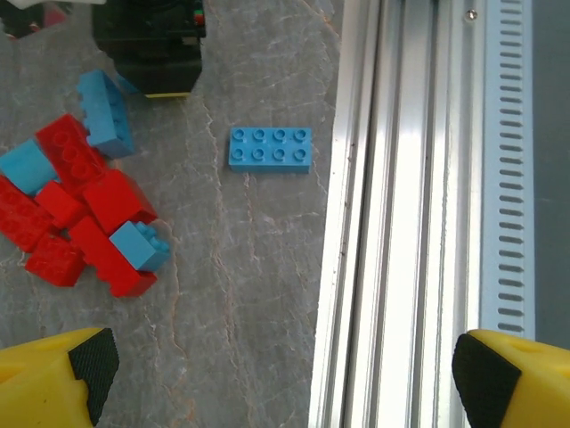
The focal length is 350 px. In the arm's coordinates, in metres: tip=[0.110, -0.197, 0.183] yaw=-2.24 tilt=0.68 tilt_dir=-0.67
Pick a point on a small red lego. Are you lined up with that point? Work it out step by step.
Small red lego: pixel (56, 260)
Going straight down, the gripper lands at: (288, 314)
Error right in the picture ~ -0.173 m
Error up in the picture ~ 0.041 m
Picture right, in the arm's axes = (cos(yaw), sin(yaw)) = (cos(-2.24), sin(-2.24)) = (-0.620, -0.784)
Picture up, in the arm's axes = (-sin(yaw), cos(yaw)) = (0.784, -0.620)
Move = error right * picture right + error up * picture up = -0.173 * (-0.620, -0.784) + 0.041 * (0.784, -0.620) = (0.139, 0.110) m
Goal = tip + move = (0.110, -0.197) + (0.139, 0.110) = (0.249, -0.087) m
Distance to move = sqrt(0.139**2 + 0.110**2) = 0.177 m
Lined up (within 0.02 m)? 0.177 >= 0.02, so no
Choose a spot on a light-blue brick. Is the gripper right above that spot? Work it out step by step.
Light-blue brick: pixel (105, 122)
Going straight down, the gripper lands at: (288, 314)
Error right in the picture ~ -0.138 m
Error up in the picture ~ 0.146 m
Picture right, in the arm's axes = (cos(yaw), sin(yaw)) = (cos(-2.24), sin(-2.24)) = (-0.620, -0.784)
Picture up, in the arm's axes = (-sin(yaw), cos(yaw)) = (0.784, -0.620)
Move = error right * picture right + error up * picture up = -0.138 * (-0.620, -0.784) + 0.146 * (0.784, -0.620) = (0.200, 0.018) m
Goal = tip + move = (0.110, -0.197) + (0.200, 0.018) = (0.310, -0.179) m
Distance to move = sqrt(0.200**2 + 0.018**2) = 0.201 m
Lined up (within 0.02 m)? 0.201 >= 0.02, so no
